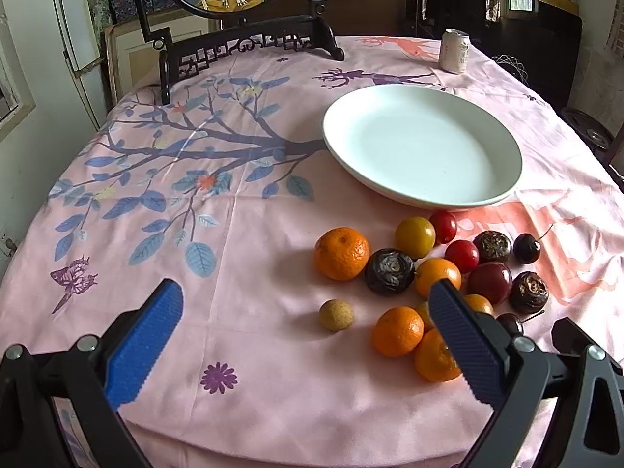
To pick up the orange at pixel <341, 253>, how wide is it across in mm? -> The real width of the orange at pixel <341, 253> is roughly 41 mm.
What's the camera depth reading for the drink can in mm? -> The depth of the drink can is 509 mm.
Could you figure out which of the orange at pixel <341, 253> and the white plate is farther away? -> Measured from the camera, the farther of the orange at pixel <341, 253> and the white plate is the white plate.
